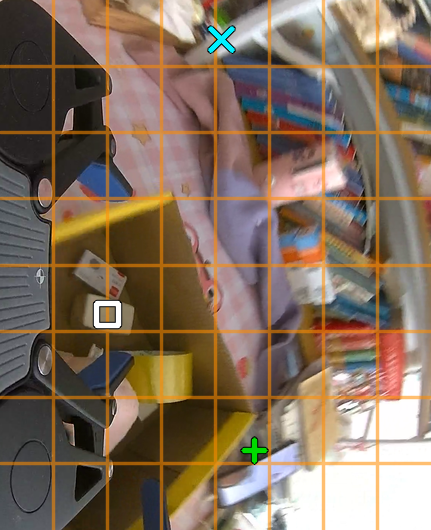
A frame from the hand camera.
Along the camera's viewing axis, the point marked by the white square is 24 cm out.
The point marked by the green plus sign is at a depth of 40 cm.
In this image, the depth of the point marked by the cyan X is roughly 42 cm.
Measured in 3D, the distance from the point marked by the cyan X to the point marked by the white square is 52 cm.
